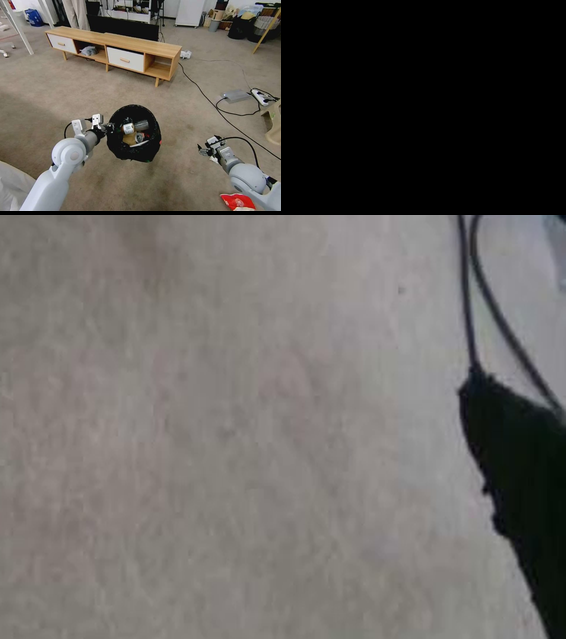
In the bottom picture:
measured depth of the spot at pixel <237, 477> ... 50cm
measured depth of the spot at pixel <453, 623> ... 61cm
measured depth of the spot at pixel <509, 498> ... 12cm
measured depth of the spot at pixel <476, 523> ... 67cm
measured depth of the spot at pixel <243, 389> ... 53cm
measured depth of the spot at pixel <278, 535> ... 51cm
